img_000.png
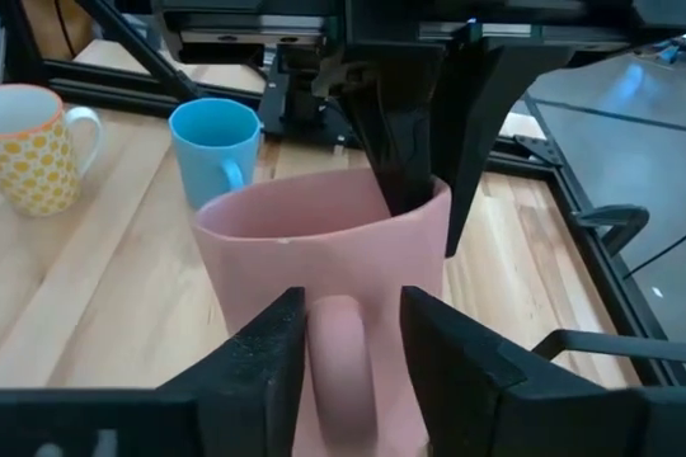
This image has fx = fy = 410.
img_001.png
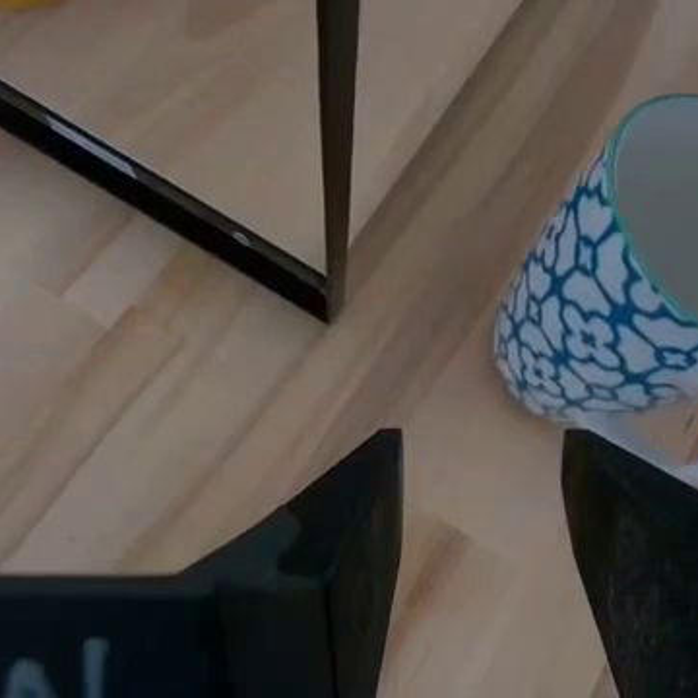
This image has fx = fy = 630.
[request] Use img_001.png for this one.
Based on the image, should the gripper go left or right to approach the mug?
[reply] right
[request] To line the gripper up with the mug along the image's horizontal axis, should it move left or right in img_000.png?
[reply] left
